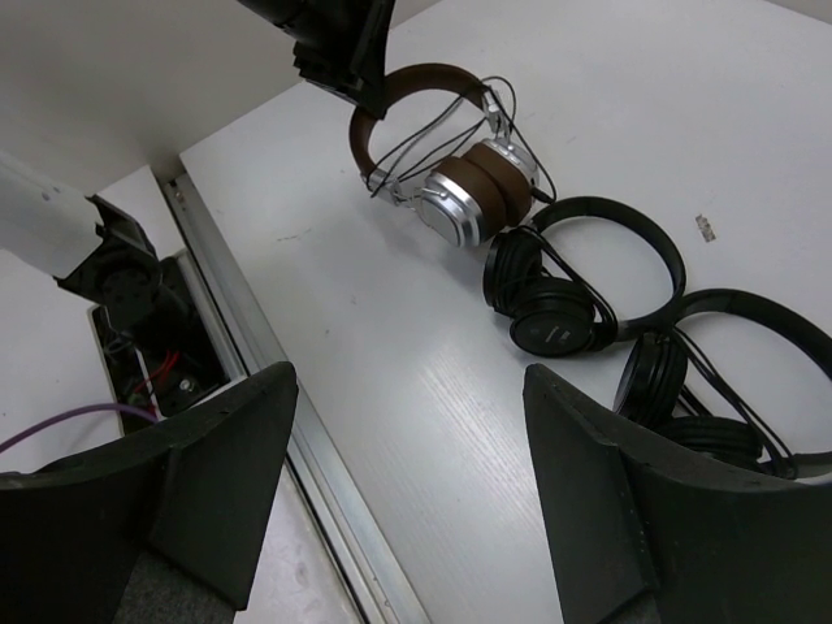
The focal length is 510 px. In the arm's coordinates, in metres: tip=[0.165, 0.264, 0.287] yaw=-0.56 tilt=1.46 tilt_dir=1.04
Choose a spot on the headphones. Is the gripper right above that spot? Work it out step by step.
Headphones: at (553, 311)
Where the gripper would land: (505, 535)
Gap right in the picture ≈ 0.053 m
Gap up in the picture ≈ 0.144 m
Picture right, in the arm's axes = (cos(yaw), sin(yaw)) = (cos(-0.56), sin(-0.56)) = (0.847, -0.531)
Picture up, in the arm's axes = (-sin(yaw), cos(yaw)) = (0.531, 0.847)
Move = gap right * picture right + gap up * picture up = 0.053 * (0.847, -0.531) + 0.144 * (0.531, 0.847) = (0.121, 0.094) m
New position = tip + move = (0.165, 0.264) + (0.121, 0.094) = (0.286, 0.358) m
Length of the move = sqrt(0.121^2 + 0.094^2) = 0.153 m
Lined up (within 0.02 m)? 0.153 >= 0.02, so no
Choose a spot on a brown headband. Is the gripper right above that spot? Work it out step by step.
Brown headband: at (429, 77)
Where the gripper would land: (505, 535)
Gap right in the picture ≈ -0.030 m
Gap up in the picture ≈ 0.388 m
Picture right, in the arm's axes = (cos(yaw), sin(yaw)) = (cos(-0.56), sin(-0.56)) = (0.847, -0.531)
Picture up, in the arm's axes = (-sin(yaw), cos(yaw)) = (0.531, 0.847)
Move = gap right * picture right + gap up * picture up = -0.030 * (0.847, -0.531) + 0.388 * (0.531, 0.847) = (0.181, 0.345) m
New position = tip + move = (0.165, 0.264) + (0.181, 0.345) = (0.346, 0.609) m
Length of the move = sqrt(0.181^2 + 0.345^2) = 0.390 m
Lined up (within 0.02 m)? 0.390 >= 0.02, so no
